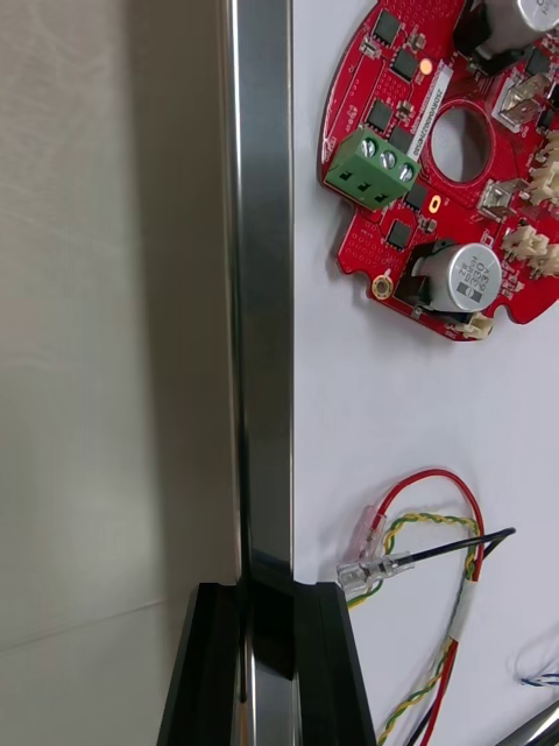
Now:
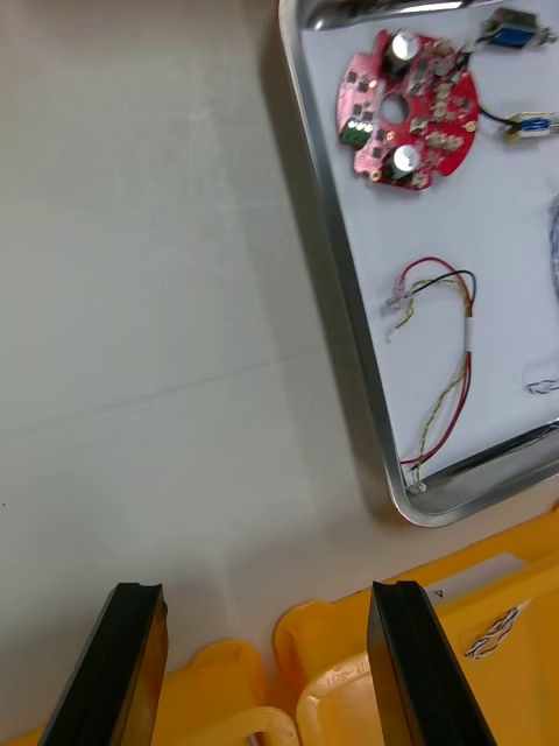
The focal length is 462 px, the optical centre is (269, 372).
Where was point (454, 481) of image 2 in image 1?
out of view
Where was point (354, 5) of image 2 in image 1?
out of view
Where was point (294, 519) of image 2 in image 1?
out of view
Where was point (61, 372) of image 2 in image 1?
out of view
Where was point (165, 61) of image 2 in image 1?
out of view
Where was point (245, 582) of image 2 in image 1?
out of view
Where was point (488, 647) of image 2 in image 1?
out of view
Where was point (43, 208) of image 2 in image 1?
out of view
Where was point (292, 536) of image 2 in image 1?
out of view
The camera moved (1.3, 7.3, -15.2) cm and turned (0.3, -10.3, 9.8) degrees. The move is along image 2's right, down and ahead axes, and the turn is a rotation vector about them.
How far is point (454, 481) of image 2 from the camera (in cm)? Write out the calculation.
In image 1: out of view, so can't triangulate
Estimated depth ≈ 33.1 cm
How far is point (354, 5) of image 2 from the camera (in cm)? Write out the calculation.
In image 1: out of view, so can't triangulate
Estimated depth ≈ 26.5 cm
